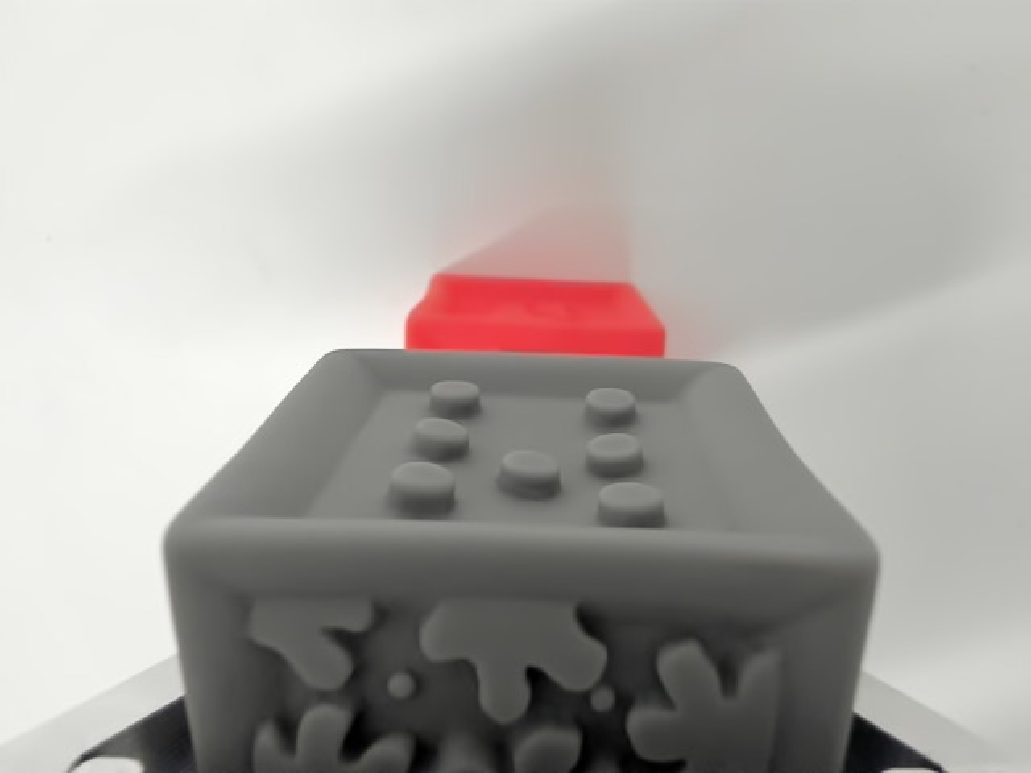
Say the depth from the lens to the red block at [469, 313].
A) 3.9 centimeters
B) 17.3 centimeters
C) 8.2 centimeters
B
